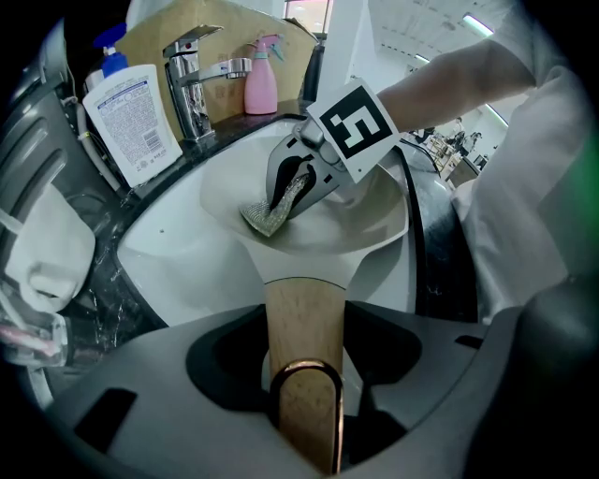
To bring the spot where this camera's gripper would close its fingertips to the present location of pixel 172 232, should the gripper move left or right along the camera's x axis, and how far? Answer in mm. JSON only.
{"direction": "left", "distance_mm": 175}

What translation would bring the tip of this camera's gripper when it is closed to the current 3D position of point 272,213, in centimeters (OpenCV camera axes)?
(-4.9, -8.5, 8.8)

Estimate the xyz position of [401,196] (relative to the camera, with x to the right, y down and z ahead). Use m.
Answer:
(0.144, -0.057, 0.177)

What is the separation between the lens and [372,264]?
0.398 ft

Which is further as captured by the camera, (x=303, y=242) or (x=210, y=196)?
(x=303, y=242)

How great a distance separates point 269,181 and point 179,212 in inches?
5.33

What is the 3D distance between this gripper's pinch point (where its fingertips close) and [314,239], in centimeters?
13.2

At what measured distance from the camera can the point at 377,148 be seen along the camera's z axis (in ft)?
0.359

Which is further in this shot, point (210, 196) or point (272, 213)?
point (272, 213)

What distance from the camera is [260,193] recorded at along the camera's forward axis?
263mm

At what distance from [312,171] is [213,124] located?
0.906 ft

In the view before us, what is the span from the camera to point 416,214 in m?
0.153

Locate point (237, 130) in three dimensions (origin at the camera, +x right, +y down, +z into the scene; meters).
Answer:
(-0.123, -0.202, 0.220)

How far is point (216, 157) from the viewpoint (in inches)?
7.65

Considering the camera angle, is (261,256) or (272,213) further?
(272,213)

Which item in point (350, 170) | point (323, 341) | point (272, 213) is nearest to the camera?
point (323, 341)

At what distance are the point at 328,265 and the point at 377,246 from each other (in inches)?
2.06

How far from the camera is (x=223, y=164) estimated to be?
200mm

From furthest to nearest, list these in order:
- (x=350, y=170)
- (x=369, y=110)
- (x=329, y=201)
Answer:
(x=329, y=201) → (x=350, y=170) → (x=369, y=110)

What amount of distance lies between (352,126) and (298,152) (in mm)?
80

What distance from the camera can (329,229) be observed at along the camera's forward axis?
0.246 m

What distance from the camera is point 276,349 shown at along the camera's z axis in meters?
0.062

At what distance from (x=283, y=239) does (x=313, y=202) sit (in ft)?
0.244

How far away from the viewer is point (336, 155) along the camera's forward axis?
14.6 centimetres

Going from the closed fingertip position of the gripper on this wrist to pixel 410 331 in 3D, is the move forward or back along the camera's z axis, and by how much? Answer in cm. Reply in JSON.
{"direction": "back", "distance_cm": 7.0}

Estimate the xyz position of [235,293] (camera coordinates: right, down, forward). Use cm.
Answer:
(-6.7, 5.8, 13.0)

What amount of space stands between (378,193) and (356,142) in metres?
0.126
